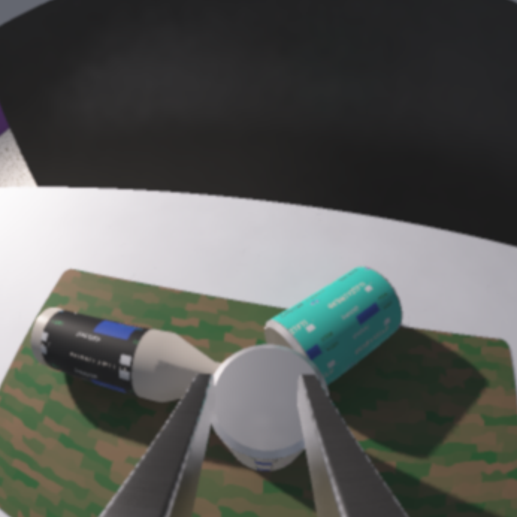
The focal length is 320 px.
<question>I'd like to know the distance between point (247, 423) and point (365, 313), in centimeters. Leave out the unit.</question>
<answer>14.2</answer>
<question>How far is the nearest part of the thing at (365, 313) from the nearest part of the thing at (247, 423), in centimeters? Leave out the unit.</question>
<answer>1.3</answer>
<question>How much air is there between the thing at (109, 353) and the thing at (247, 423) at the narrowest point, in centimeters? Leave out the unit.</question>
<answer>0.5</answer>
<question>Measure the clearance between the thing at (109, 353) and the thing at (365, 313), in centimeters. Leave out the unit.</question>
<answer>3.4</answer>
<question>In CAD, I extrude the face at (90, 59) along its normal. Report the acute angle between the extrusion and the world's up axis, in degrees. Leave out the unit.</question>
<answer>90</answer>
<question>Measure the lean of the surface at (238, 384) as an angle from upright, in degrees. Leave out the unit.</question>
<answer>90</answer>
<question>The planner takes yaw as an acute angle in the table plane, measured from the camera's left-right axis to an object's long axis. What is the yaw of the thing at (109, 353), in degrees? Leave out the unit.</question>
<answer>9</answer>
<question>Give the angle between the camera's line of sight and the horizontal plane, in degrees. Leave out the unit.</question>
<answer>48</answer>
